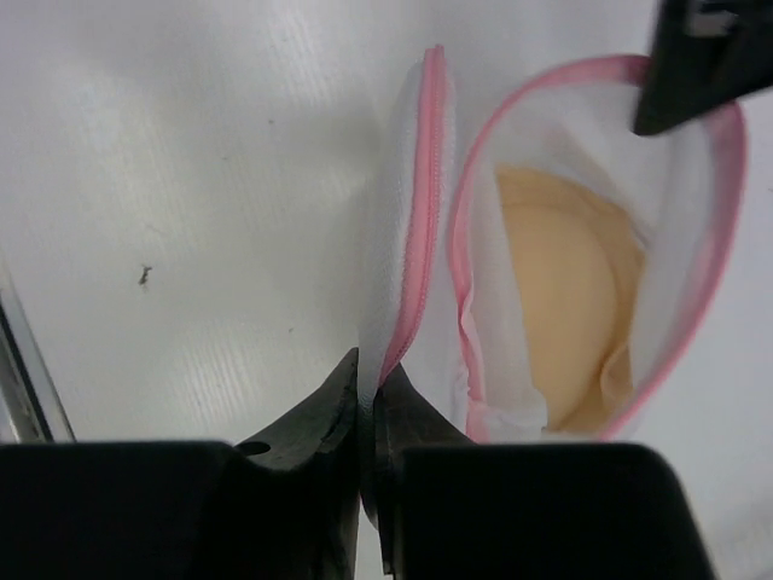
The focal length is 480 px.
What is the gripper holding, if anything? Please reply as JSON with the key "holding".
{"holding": "the edge of a white fabric bag with a pink zip"}
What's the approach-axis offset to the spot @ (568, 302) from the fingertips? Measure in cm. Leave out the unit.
11.5
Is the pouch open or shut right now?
Open
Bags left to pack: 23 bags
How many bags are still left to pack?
There are 23 bags left to pack.
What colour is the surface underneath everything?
The surface is white.
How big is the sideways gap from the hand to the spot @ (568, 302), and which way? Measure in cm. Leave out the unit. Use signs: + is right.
+12.4
